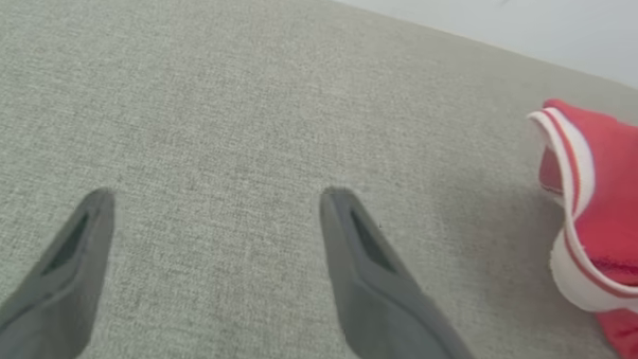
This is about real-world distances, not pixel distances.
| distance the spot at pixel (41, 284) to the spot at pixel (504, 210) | 22.2 centimetres. |
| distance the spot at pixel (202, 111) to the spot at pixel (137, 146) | 4.1 centimetres. |
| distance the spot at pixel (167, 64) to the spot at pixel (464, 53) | 23.9 centimetres. |
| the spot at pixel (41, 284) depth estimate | 7.4 centimetres. |
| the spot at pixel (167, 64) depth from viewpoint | 25.5 centimetres. |
